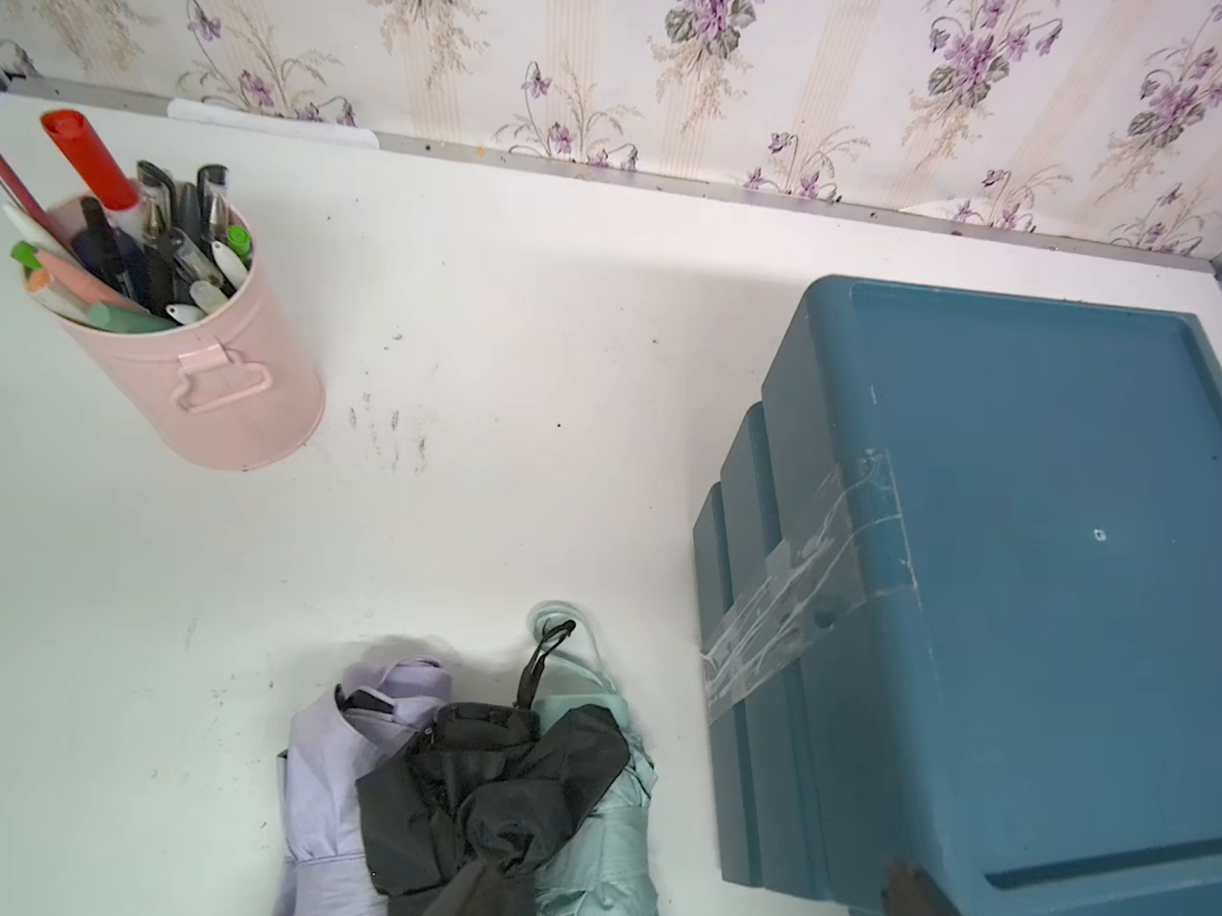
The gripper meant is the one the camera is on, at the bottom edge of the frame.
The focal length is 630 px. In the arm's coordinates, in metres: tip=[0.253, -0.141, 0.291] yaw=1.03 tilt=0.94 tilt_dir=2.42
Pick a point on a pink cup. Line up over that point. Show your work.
Pink cup: pixel (225, 384)
Where the gripper would land: (584, 874)
Offset right in the image ≈ -0.203 m
Offset up in the image ≈ 0.213 m
Image right, in the arm's axes = (cos(yaw), sin(yaw)) = (cos(1.03), sin(1.03)) = (0.515, 0.857)
Image up, in the arm's axes = (-sin(yaw), cos(yaw)) = (-0.857, 0.515)
Move = offset right × image right + offset up × image up = -0.203 × (0.515, 0.857) + 0.213 × (-0.857, 0.515) = (-0.287, -0.064) m
Target = tip + move = (0.253, -0.141) + (-0.287, -0.064) = (-0.034, -0.205) m
Length of the move = √((-0.287)² + (-0.064)²) = 0.294 m
Lined up before moving (within 0.02 m)? 0.294 ≥ 0.02, so no
